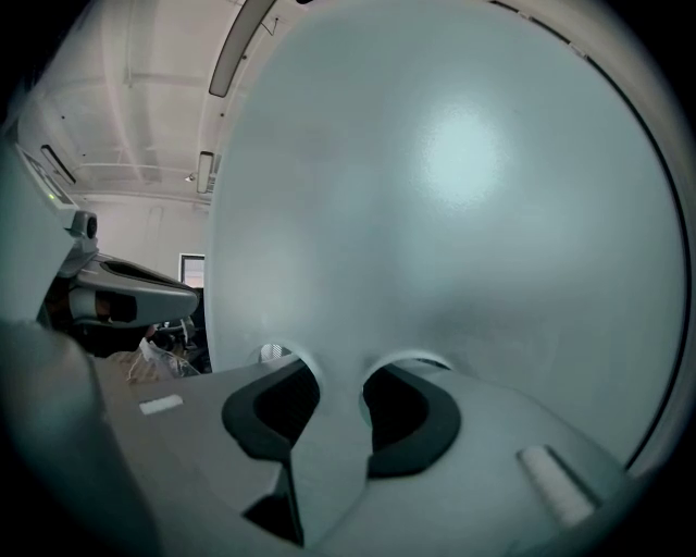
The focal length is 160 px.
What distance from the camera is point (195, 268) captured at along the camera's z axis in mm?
2617

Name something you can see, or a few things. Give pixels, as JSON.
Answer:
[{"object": "glass door", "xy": [456, 219]}]
